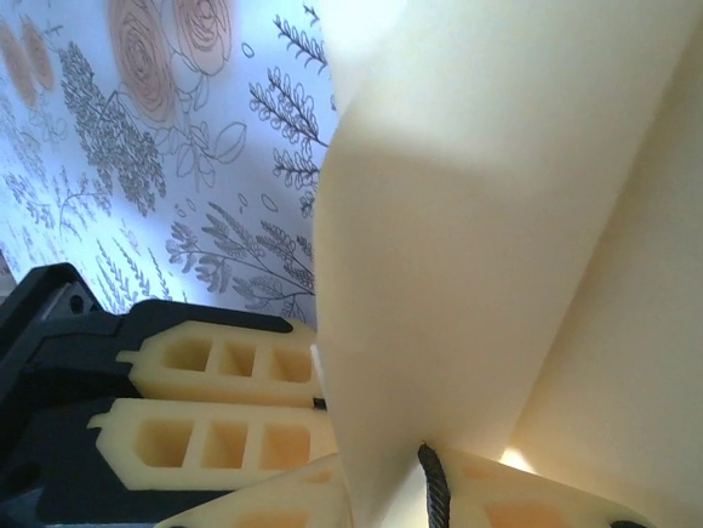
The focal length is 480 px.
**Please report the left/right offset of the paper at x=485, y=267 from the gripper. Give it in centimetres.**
Right by 1.5cm.

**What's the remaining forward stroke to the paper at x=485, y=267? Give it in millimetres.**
About 5mm.

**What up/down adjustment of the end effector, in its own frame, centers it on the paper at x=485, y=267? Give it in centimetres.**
Up by 4.1cm.

